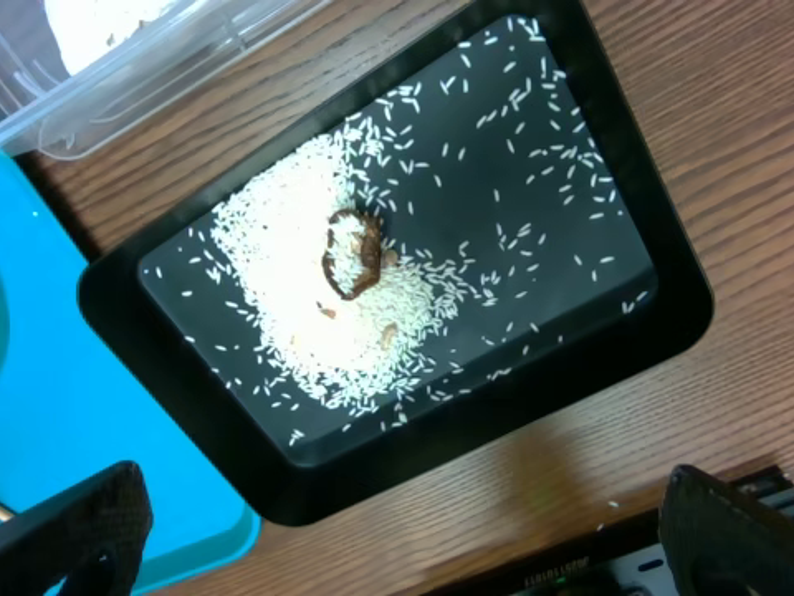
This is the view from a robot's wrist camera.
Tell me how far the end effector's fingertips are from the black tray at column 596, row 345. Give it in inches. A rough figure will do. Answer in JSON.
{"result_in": 9}

